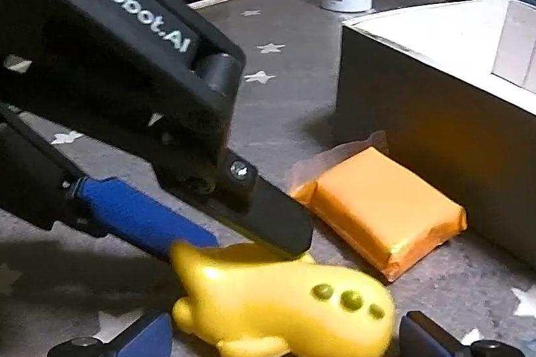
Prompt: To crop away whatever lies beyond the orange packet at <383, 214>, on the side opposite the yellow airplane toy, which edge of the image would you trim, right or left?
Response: Right

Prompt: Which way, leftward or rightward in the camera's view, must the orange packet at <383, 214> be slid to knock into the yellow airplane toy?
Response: Leftward

